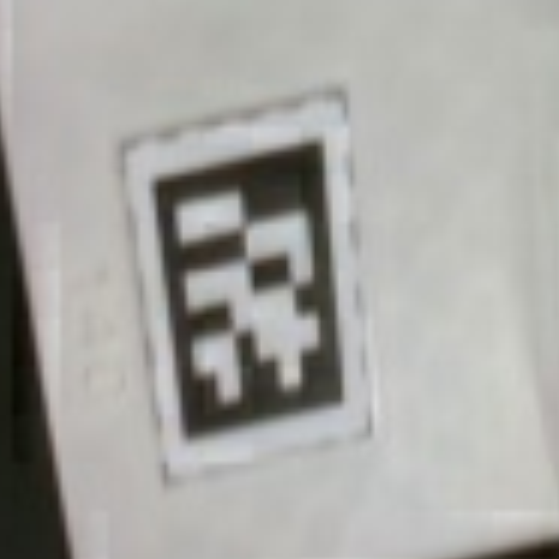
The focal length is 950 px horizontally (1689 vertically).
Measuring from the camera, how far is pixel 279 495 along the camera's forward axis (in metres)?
0.121

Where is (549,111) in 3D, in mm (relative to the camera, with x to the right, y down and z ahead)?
(28, -10, 97)

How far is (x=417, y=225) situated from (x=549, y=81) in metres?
0.019

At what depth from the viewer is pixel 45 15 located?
0.353 feet

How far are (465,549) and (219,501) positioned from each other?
0.104 ft

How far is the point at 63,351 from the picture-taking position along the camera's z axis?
11.7cm

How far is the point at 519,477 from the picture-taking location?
0.119m

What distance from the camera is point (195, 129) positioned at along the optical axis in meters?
0.110

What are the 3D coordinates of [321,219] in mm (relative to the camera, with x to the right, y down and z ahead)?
(5, -4, 112)

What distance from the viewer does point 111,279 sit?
11.5cm

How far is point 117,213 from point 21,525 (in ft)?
0.124

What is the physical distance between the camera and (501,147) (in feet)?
0.357

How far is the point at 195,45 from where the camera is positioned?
4.25 inches

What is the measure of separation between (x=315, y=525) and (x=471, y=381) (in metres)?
0.022

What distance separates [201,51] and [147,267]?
0.017m

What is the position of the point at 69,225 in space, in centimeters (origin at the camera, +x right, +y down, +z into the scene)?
(-2.4, -0.4, 11.3)

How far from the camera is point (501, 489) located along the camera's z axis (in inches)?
4.71
